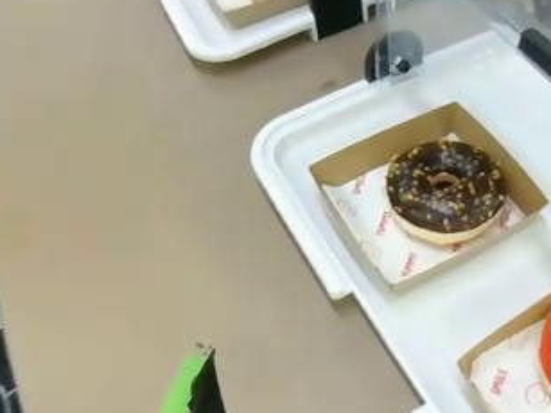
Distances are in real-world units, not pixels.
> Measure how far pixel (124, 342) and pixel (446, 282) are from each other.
roughly 248 millimetres
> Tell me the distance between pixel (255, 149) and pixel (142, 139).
roughly 133 millimetres
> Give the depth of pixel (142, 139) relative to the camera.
roughly 612 millimetres
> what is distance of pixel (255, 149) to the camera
roughly 540 millimetres
